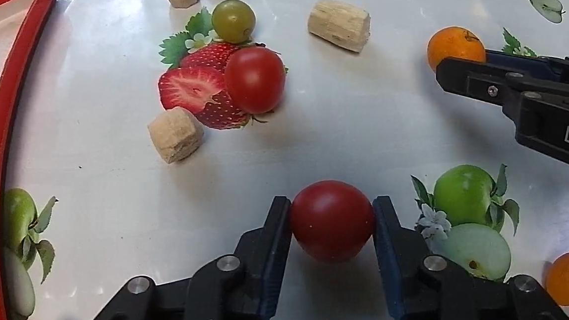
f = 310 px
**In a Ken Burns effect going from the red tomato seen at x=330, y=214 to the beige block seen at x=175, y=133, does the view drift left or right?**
left

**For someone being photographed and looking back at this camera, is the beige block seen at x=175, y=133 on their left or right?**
right

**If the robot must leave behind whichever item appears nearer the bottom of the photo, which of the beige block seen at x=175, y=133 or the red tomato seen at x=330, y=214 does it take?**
the beige block

